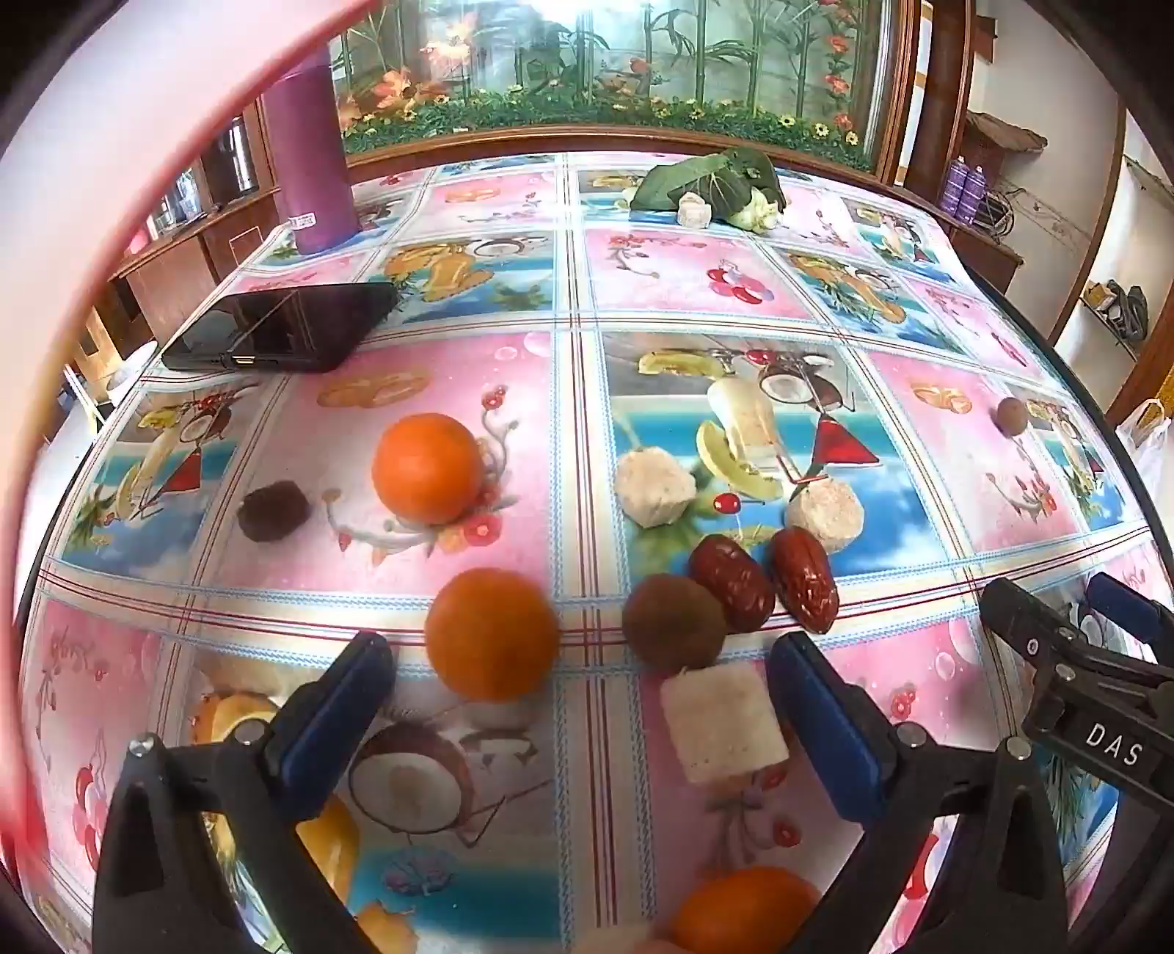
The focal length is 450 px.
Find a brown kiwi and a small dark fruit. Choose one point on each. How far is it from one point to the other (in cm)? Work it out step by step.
Brown kiwi: at (673, 622), depth ≈ 9.8 cm
Small dark fruit: at (274, 511), depth ≈ 13.6 cm
Offset across the image ≈ 13.4 cm
Depth offset = 13.6 - 9.8 = 3.8 cm
Straight-line distance = √(offset across the image² + depth offset²) = √(13.4² + 3.8²) = 13.9 cm
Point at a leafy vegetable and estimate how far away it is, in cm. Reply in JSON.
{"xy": [709, 184], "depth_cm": 29.2}
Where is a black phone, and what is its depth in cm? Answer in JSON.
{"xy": [283, 327], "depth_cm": 19.8}
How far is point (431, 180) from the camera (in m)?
0.366
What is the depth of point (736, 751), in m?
0.078
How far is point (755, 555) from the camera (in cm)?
13.1
